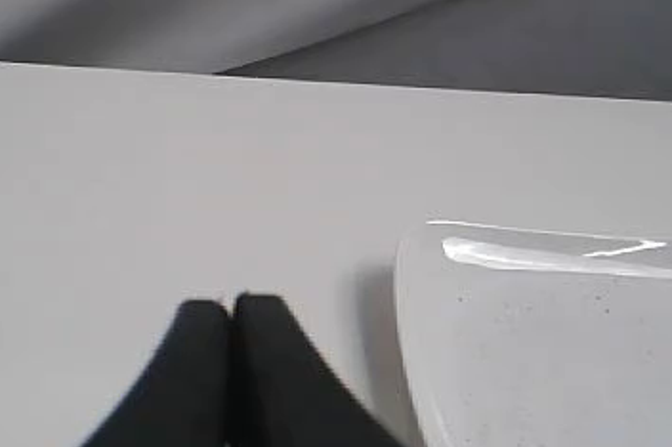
1. Point to the plate, then give the depth in inches.
(629,426), 15.3in
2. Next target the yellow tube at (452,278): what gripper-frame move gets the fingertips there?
I don't see the yellow tube anywhere in the frame.
